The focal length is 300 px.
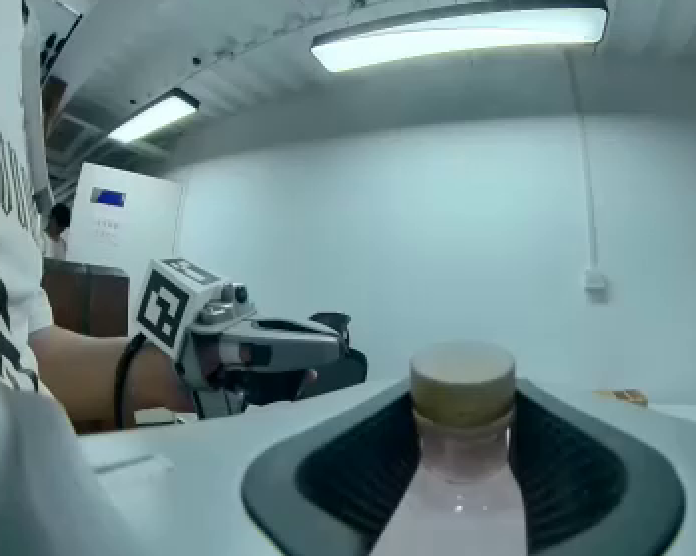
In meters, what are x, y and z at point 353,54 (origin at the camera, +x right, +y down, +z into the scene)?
(-0.041, -0.912, 1.089)

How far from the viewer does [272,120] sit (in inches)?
84.13

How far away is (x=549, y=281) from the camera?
1129 millimetres

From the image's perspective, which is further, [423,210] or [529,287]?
[423,210]

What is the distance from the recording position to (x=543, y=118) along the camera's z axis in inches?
44.56

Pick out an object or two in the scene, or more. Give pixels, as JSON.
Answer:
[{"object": "bottle", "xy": [441, 541]}]

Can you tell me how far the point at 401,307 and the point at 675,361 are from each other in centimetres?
135.8

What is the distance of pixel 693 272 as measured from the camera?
743 mm

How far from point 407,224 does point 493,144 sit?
23.97 inches

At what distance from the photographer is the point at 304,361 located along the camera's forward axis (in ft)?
0.888

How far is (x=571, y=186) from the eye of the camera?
1.065 m

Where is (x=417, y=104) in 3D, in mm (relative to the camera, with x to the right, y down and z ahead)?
(338, -983, 1513)

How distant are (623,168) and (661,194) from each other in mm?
228

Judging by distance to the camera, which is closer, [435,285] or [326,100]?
[435,285]

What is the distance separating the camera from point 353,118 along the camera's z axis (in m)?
1.742

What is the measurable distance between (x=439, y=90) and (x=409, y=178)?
0.556 metres

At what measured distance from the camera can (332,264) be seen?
176.0cm

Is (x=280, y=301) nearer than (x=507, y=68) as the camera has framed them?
No
